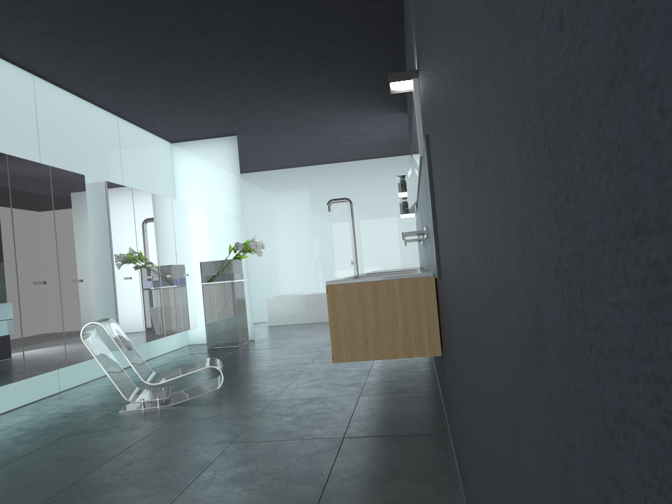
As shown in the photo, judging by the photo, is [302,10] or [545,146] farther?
[302,10]

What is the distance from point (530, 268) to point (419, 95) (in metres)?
3.37

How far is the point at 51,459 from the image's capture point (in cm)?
410

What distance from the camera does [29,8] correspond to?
17.5ft

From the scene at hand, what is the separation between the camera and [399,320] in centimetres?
389

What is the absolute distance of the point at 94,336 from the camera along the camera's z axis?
585cm

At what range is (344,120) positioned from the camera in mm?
10334

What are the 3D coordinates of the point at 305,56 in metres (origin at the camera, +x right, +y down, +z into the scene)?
(-0.37, -2.54, 7.12)

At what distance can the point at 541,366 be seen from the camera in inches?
29.7

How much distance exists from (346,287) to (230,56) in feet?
13.7

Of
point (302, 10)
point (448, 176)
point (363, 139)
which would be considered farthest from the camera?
point (363, 139)

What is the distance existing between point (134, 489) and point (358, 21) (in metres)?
5.05

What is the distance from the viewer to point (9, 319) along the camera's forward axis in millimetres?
5537

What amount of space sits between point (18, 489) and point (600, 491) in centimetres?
388

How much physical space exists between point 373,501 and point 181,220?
7867 millimetres

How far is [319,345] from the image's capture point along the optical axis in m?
9.10

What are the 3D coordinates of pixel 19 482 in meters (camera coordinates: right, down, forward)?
(-1.99, 1.37, 3.65)

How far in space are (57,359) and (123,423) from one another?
5.62 feet

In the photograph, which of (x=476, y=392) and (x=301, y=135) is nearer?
(x=476, y=392)

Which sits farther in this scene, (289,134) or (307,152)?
(307,152)

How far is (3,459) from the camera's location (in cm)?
422

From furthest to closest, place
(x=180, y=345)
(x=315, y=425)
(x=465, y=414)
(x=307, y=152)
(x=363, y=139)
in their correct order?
(x=307, y=152)
(x=363, y=139)
(x=180, y=345)
(x=315, y=425)
(x=465, y=414)

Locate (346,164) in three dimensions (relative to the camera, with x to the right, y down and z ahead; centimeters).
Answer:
(27, -246, 1426)
